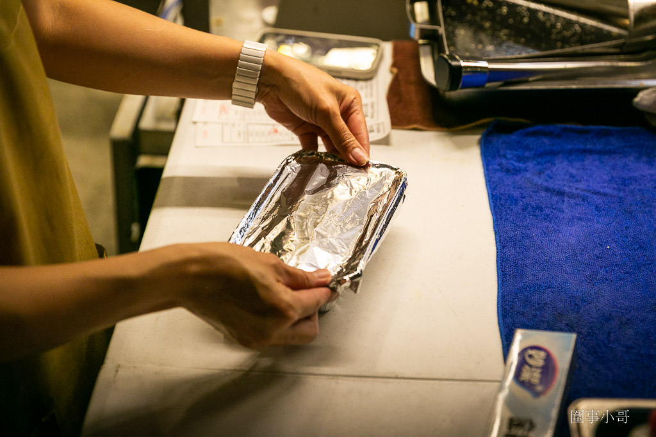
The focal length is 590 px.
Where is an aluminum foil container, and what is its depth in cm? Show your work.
Pixel: (324, 214)
Opposite edges: (230, 237), (404, 197)
Size in pixels = sqrt((404 - 230)**2 + (237 - 197)**2) = 179 px
Physical size ~ 15.4 cm
Depth = focal length * physical size / size in pixels = 590 * 15.4 / 179 = 50.8 cm
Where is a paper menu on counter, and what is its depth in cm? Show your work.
Pixel: (273, 132)
Opposite edges: (196, 128), (387, 107)
Size in pixels = sqrt((387 - 196)**2 + (128 - 107)**2) = 192 px
Physical size ~ 22.7 cm
Depth = focal length * physical size / size in pixels = 590 * 22.7 / 192 = 69.8 cm
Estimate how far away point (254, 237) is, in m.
0.494
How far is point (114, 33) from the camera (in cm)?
51.6
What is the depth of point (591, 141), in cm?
66.5
